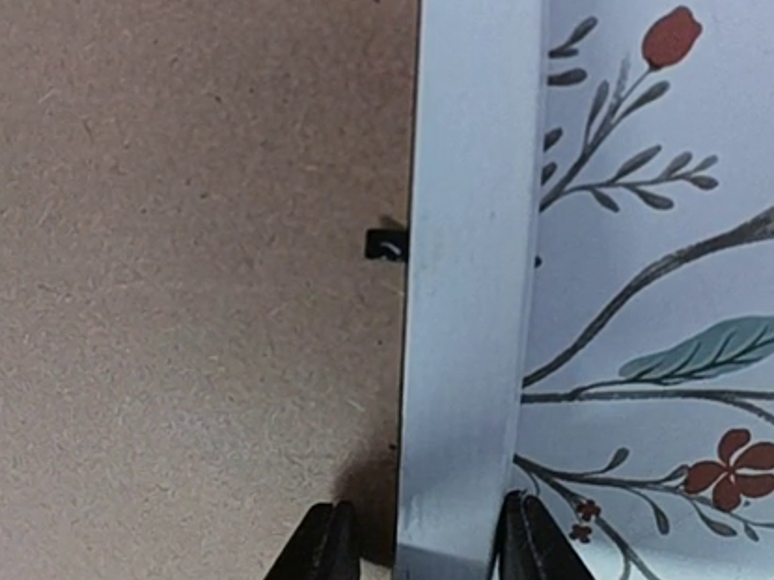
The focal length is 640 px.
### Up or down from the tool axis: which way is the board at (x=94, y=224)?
up

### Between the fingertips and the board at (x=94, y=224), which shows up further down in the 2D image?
the fingertips

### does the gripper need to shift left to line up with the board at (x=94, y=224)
yes

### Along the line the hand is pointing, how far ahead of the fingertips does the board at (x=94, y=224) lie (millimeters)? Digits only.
26

